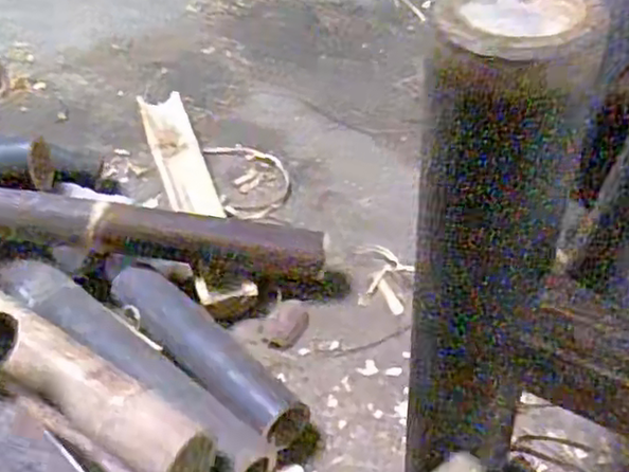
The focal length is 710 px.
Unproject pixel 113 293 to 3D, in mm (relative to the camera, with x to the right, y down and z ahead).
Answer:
(-224, 64, 798)

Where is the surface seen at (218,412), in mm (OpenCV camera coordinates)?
(-90, 166, 673)

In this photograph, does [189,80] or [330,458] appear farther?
[189,80]

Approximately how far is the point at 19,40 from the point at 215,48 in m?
0.402

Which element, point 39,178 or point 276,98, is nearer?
point 39,178

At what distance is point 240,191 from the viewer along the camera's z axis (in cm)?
97.9

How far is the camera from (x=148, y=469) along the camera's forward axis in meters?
0.583

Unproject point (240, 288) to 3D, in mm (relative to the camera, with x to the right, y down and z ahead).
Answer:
(-85, 60, 820)

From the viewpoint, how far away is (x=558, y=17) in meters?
0.289

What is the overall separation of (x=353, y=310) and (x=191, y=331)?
0.184m

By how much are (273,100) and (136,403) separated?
0.686 m

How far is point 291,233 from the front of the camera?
2.750 feet

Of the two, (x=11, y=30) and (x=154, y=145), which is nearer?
(x=154, y=145)

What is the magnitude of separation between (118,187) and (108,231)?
217 mm

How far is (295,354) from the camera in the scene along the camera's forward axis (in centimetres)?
78.4

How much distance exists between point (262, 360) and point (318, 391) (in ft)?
0.229

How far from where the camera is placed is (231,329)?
2.600 feet

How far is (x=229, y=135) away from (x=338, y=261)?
0.343 metres

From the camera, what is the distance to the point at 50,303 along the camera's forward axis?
77.7 centimetres

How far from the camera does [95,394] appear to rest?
0.610 m

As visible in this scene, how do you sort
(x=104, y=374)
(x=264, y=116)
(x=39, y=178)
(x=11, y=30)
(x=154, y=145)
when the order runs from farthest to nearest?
(x=11, y=30) → (x=264, y=116) → (x=154, y=145) → (x=39, y=178) → (x=104, y=374)

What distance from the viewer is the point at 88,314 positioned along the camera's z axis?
77.5cm

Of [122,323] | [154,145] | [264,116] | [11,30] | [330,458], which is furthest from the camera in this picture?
[11,30]
